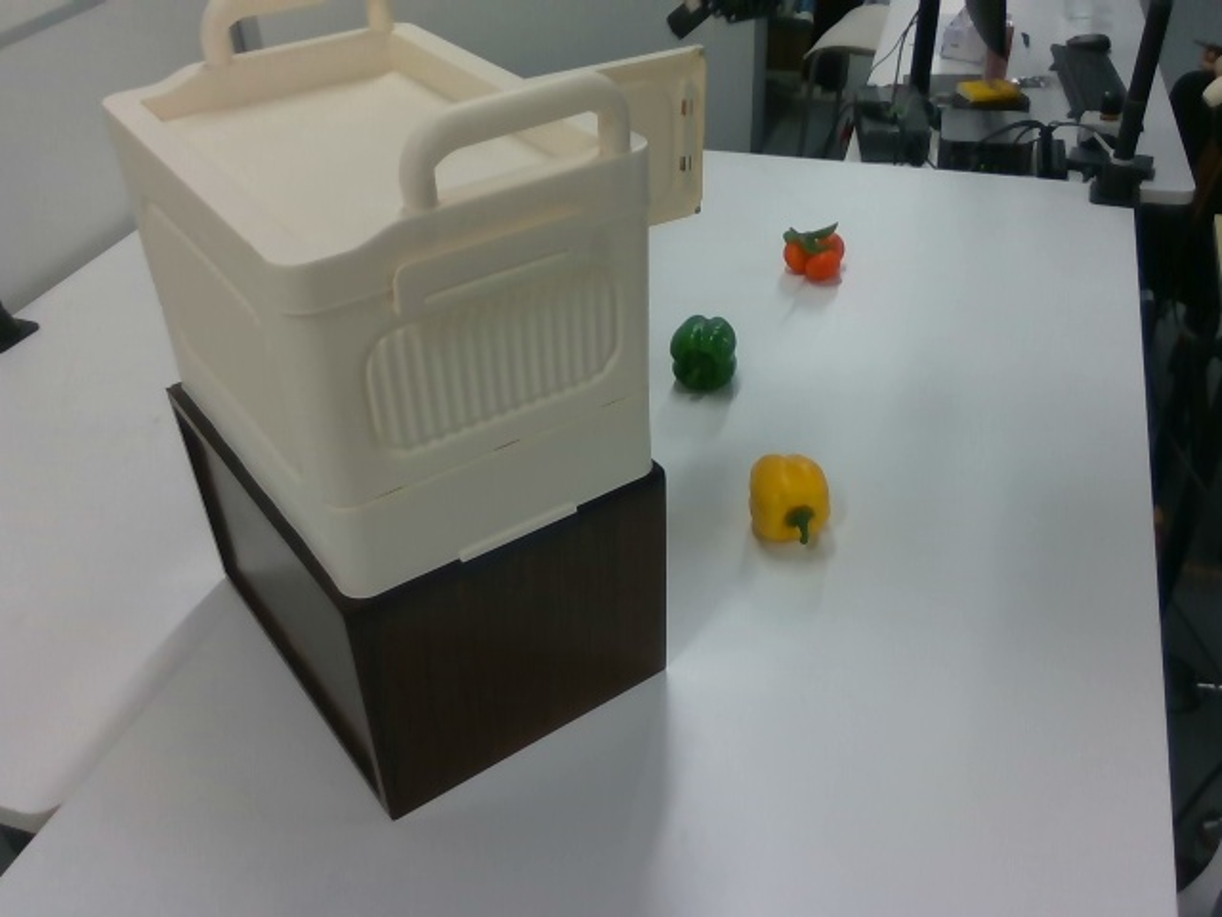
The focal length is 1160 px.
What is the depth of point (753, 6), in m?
1.118
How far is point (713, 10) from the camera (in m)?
1.105
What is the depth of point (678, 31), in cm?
111.6
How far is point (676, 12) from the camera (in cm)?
111.2
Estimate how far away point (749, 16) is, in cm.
112.4
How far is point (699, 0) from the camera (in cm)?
109.5
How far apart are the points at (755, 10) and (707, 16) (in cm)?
4.9
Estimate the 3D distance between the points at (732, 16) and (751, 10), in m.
0.019
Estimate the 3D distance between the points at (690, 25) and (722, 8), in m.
0.034
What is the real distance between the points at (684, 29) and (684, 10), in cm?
1.8
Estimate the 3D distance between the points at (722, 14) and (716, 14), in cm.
0.7
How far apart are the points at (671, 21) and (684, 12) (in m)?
0.021
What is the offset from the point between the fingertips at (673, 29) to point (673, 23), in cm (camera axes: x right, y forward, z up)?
0.0, -0.7, 0.3
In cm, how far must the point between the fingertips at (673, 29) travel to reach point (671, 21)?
0.8
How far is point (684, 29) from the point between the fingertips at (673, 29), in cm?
1.4
